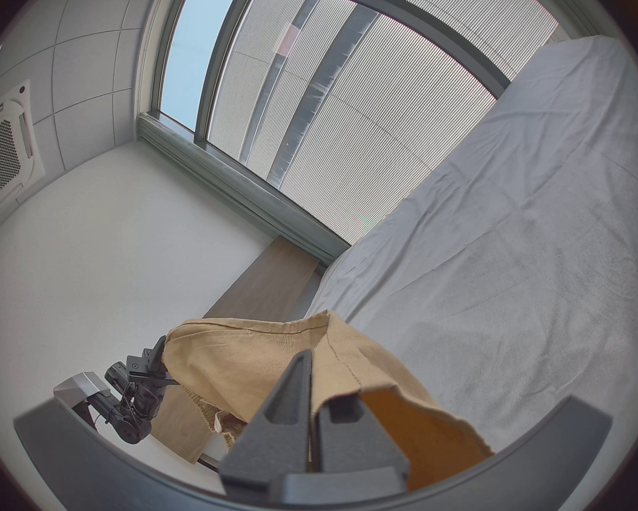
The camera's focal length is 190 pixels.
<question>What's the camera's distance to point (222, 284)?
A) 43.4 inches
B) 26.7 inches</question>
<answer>A) 43.4 inches</answer>
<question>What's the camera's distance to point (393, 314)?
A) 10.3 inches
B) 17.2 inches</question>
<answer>B) 17.2 inches</answer>
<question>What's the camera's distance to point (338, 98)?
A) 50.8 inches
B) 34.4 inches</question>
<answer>B) 34.4 inches</answer>
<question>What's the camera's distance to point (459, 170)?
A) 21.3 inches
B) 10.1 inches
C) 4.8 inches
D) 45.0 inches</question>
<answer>A) 21.3 inches</answer>
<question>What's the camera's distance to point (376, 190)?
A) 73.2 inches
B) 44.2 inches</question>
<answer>B) 44.2 inches</answer>
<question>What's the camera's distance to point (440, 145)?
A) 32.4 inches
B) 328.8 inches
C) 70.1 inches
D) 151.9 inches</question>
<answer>A) 32.4 inches</answer>
